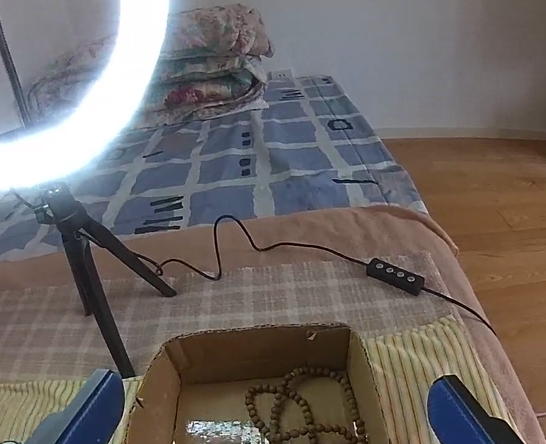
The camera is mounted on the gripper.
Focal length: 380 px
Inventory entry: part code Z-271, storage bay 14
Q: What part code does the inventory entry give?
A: Z-271
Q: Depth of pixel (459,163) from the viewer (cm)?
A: About 138.8cm.
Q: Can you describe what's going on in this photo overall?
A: A bed or similar low surface is covered with several patterned cloths, with folded floral bedding piled at the far end. A lit ring light on a black tripod stands on the left, and its cable runs to a small black controller. In front is an open cardboard box with a string of brown beads in it, and wooden flooring shows on the right.
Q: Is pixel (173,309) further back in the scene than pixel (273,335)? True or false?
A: True
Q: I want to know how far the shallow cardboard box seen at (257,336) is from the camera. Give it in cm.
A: Somewhere near 30.2cm.
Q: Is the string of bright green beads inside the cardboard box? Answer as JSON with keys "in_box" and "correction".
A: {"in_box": true, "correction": "The beads are brown, not bright green."}
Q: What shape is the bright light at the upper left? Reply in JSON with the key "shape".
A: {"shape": "ring"}
